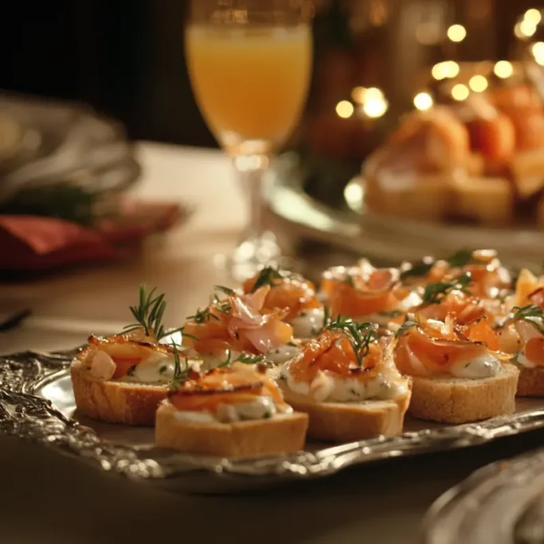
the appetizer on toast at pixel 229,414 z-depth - 61.2 cm
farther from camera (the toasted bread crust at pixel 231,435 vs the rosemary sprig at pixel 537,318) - The rosemary sprig
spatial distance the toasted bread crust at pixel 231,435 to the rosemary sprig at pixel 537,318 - 16.9 cm
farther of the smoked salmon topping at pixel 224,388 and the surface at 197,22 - The surface at 197,22
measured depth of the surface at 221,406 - 61.3 cm
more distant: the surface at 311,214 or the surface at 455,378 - The surface at 311,214
